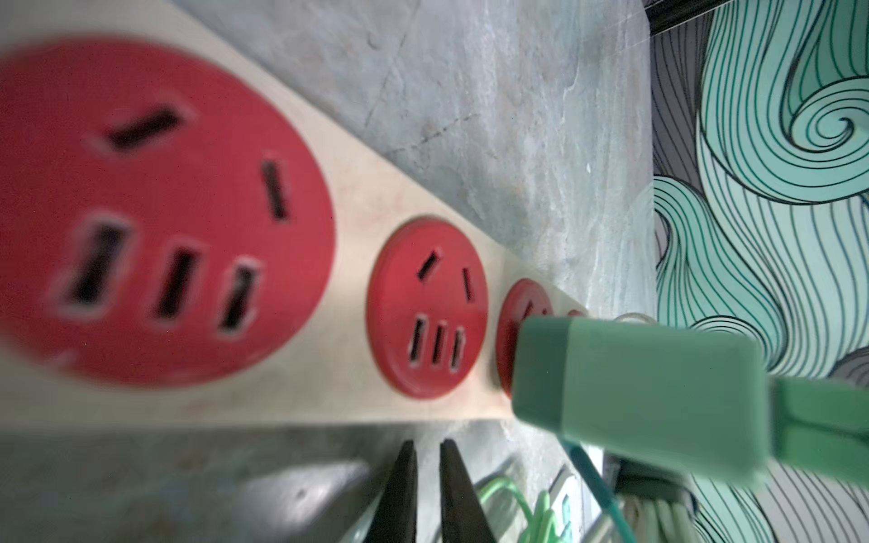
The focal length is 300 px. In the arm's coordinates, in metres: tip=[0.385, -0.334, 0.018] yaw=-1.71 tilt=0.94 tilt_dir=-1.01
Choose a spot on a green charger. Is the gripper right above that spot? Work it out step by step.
Green charger: at (671, 397)
Spot straight below the gripper: (407, 439)
Offset right in the image ≈ 0.014 m
Offset up in the image ≈ 0.023 m
Image right, in the arm's axes = (cos(yaw), sin(yaw)) = (cos(-1.71), sin(-1.71)) = (-0.139, -0.990)
Image up, in the arm's axes = (-sin(yaw), cos(yaw)) = (0.990, -0.139)
Move = offset right · image right + offset up · image up = 0.014 · (-0.139, -0.990) + 0.023 · (0.990, -0.139) = (0.021, -0.017) m
Goal = tip + move = (0.385, -0.334) + (0.021, -0.017) = (0.406, -0.351) m
Distance to move = √(0.021² + (-0.017)²) = 0.027 m
Lined up (within 0.02 m)? 0.027 ≥ 0.02, so no
